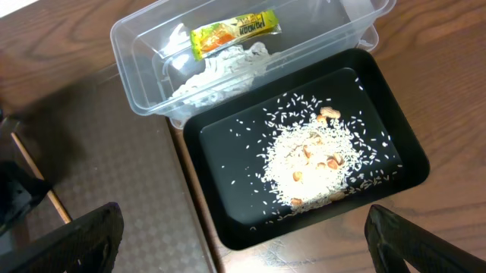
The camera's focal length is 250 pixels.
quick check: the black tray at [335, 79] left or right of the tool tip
Right

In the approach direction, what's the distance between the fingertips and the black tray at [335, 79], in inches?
11.3 in

